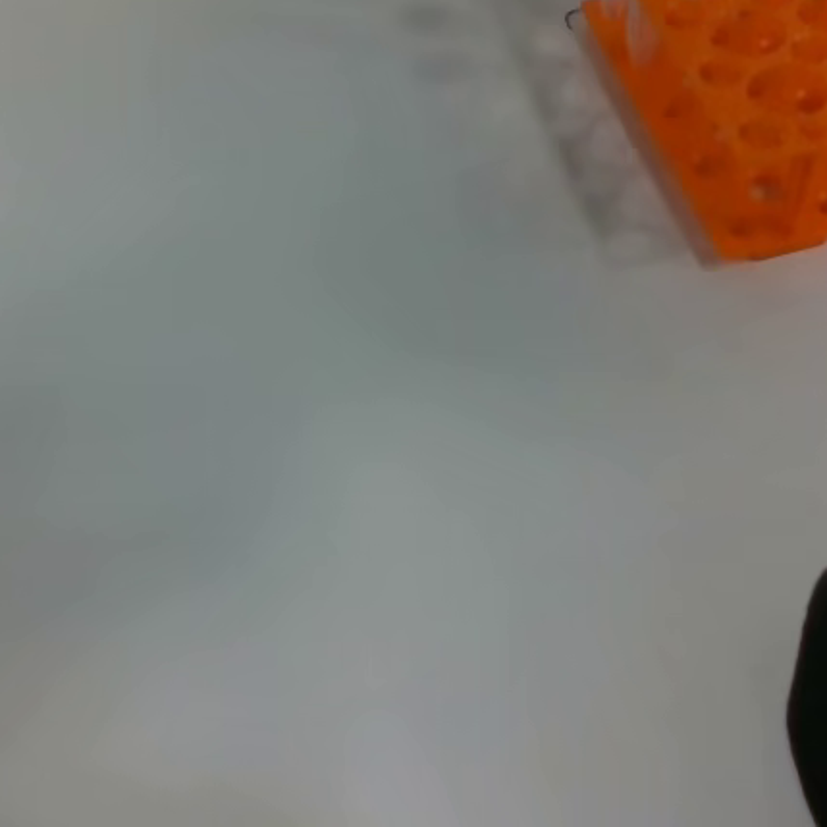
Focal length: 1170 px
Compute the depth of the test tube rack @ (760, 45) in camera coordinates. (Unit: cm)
43.3
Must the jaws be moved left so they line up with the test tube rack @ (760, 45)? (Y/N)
N
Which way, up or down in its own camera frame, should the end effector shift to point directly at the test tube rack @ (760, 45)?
up
